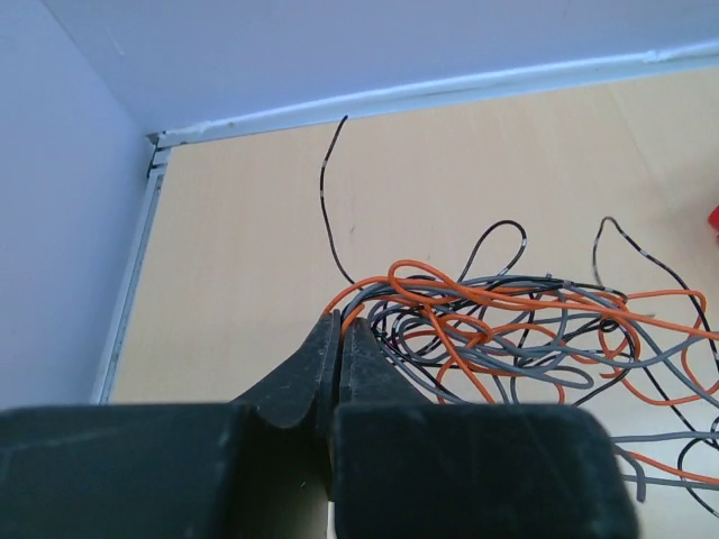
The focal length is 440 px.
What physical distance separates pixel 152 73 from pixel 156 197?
5.45 inches

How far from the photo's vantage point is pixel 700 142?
0.416m

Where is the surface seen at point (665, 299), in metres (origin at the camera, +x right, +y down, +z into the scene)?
(0.242, 0.019, 0.347)

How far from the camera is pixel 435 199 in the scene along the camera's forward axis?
431 millimetres

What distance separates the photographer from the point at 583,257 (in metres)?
0.376

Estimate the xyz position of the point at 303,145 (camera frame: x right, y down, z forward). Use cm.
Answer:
(-6.7, -14.8, 49.8)

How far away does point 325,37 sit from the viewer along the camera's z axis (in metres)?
0.466

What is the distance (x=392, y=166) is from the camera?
0.461 metres

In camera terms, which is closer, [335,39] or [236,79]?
[335,39]

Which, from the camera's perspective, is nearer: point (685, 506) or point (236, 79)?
point (685, 506)

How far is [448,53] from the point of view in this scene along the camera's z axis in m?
0.487

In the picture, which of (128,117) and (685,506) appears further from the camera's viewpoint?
(128,117)

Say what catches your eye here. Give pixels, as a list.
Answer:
- cables (506, 326)

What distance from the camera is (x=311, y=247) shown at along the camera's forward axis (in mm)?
425

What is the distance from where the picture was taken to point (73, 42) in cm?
45.5

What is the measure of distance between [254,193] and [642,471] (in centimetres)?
41.5

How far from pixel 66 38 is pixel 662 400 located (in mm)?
629

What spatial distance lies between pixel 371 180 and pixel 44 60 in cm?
33.1
